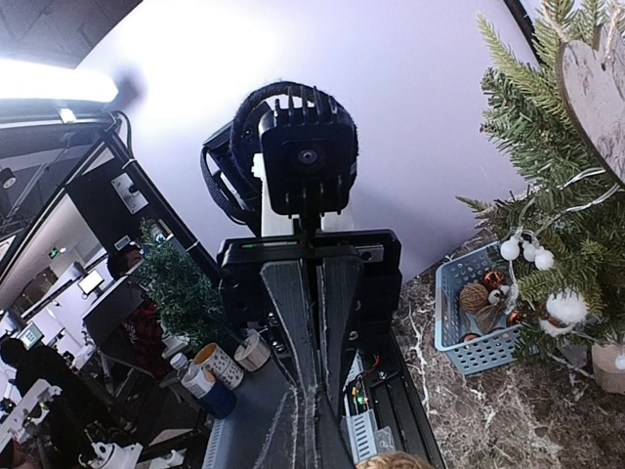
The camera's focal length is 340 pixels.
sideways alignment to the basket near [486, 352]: 25.5 cm to the right
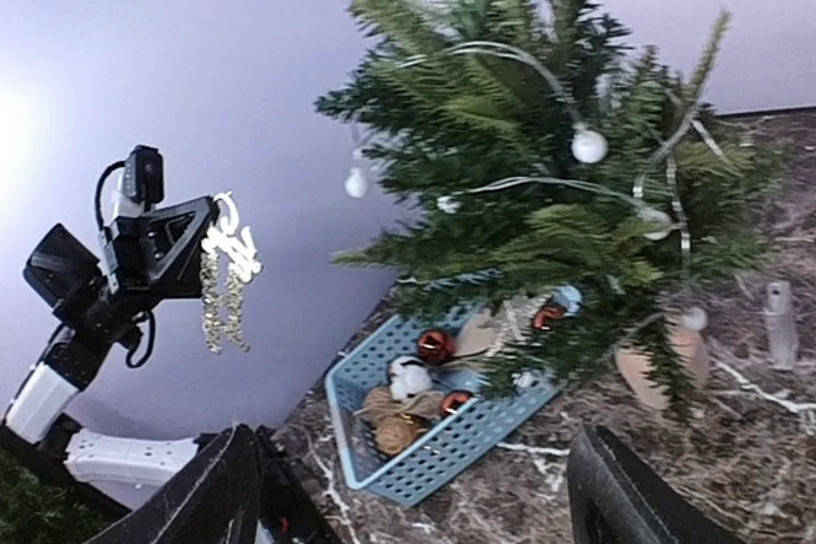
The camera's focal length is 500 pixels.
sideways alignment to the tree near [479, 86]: 2.9 cm to the right
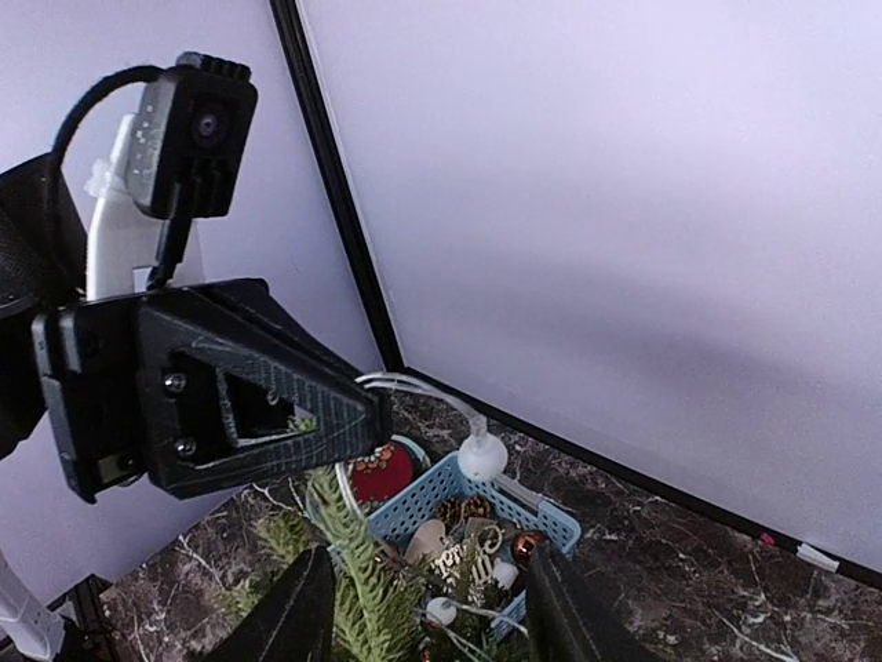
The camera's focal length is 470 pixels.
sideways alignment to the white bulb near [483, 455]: 1.6 cm to the right
